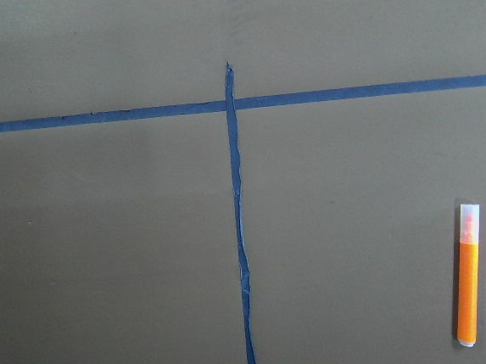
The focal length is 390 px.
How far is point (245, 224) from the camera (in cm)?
38.3
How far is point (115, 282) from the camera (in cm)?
39.7
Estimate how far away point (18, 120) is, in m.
0.391
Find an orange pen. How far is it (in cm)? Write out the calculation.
Position in the image: (468, 276)
Edges: (466, 346), (470, 204)
Span in the image = √((470 - 466)² + (346 - 204)²) = 142 px
Actual span ≈ 13.4 cm
Distance = focal length · actual span / span in the image = 390 · 13.4 / 142 = 36.8 cm
